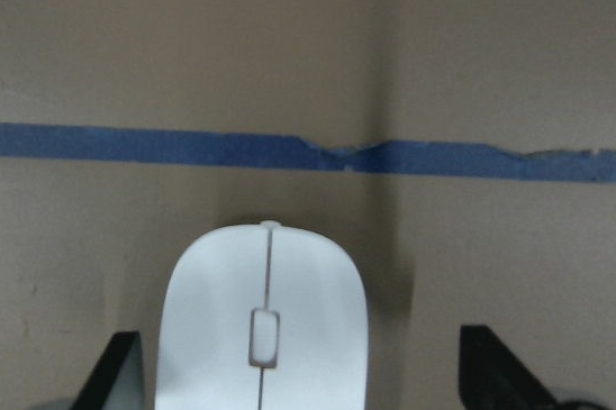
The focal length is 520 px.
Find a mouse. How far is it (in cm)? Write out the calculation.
Position in the image: (264, 330)
Edge pixels: (162, 320), (367, 320)
Apparent size = 367 - 162 = 205 px
Physical size ≈ 5.5 cm
Depth = focal length * physical size / apparent size = 520 * 5.5 / 205 = 14.0 cm
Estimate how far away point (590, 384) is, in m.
0.161
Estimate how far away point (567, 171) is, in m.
0.148
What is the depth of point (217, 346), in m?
0.140
